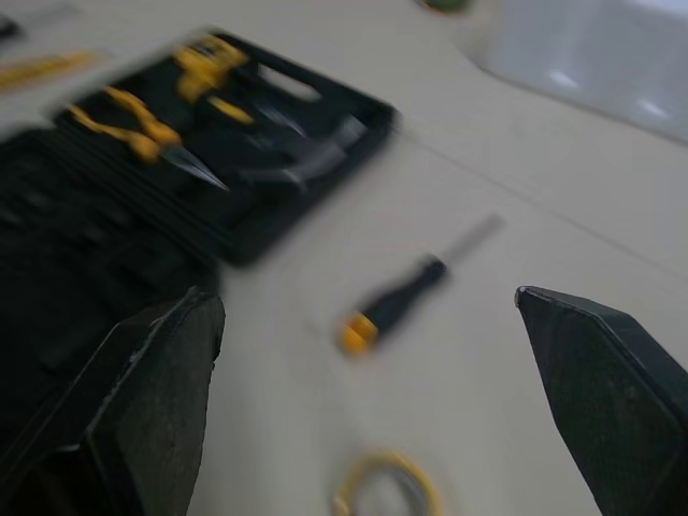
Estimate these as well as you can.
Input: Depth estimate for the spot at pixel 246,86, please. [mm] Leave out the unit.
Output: 377
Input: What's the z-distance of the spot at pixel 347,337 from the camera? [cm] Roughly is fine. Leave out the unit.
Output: 23
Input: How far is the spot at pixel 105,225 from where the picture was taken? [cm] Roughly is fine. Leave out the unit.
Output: 28
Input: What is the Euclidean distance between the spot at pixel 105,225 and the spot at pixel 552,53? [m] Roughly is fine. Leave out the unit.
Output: 0.41
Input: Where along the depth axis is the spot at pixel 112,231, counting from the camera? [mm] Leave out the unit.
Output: 281
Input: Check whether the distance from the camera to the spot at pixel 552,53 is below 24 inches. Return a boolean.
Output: true
